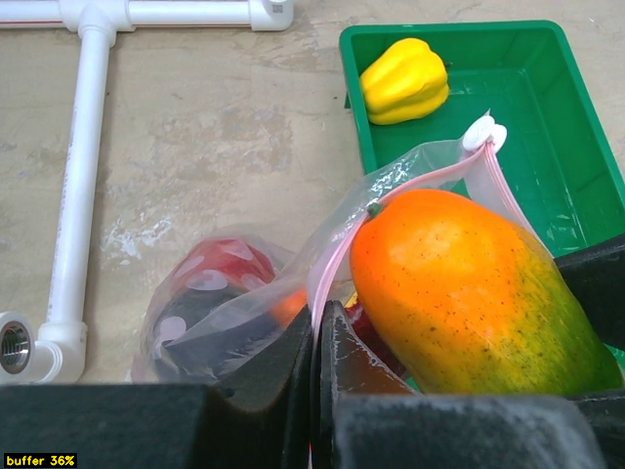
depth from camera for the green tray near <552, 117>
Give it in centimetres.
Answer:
approx. 46.6 cm
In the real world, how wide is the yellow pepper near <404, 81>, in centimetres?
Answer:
approx. 8.3 cm
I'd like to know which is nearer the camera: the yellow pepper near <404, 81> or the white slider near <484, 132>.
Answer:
the white slider
